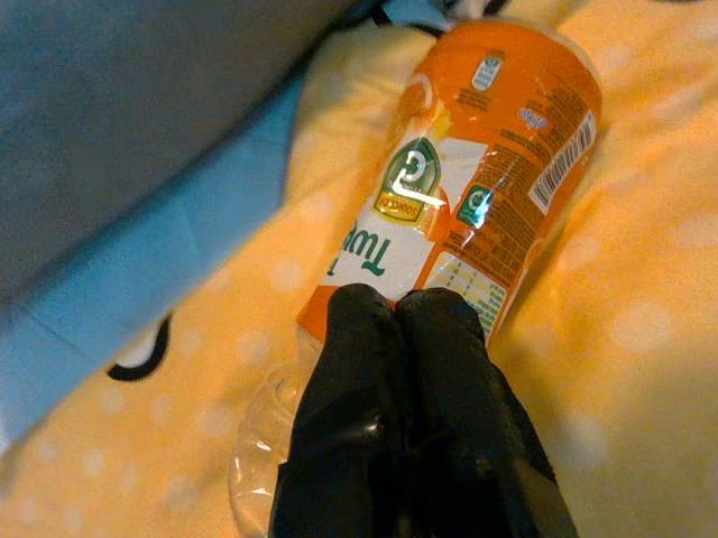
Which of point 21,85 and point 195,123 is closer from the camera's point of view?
point 21,85

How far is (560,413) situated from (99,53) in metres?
0.167

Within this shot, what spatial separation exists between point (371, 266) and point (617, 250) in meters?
0.075

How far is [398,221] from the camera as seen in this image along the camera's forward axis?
11.8 centimetres

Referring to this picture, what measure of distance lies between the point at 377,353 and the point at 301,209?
112 millimetres

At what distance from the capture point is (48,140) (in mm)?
152

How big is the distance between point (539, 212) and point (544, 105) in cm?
2.9

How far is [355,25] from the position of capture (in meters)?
0.210

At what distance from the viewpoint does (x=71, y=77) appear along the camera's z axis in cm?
13.9

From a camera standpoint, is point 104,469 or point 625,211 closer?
point 625,211

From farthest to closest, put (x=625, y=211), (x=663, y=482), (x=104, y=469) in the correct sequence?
1. (x=104, y=469)
2. (x=625, y=211)
3. (x=663, y=482)

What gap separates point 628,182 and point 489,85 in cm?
5.6

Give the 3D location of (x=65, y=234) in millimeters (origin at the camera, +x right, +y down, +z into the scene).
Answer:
(-124, -13, 196)

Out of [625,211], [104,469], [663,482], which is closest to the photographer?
[663,482]

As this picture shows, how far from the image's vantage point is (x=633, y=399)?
0.115 meters

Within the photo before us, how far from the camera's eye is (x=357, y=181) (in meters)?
0.176

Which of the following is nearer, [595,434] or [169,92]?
[595,434]

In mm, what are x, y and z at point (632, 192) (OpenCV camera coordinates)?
(84, -22, 139)

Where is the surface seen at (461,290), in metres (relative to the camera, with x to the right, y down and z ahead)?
(0.026, 0.006, 0.113)

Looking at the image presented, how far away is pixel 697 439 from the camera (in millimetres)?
108

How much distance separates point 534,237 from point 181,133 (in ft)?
0.484

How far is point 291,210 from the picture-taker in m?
0.174

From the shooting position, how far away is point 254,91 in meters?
0.205
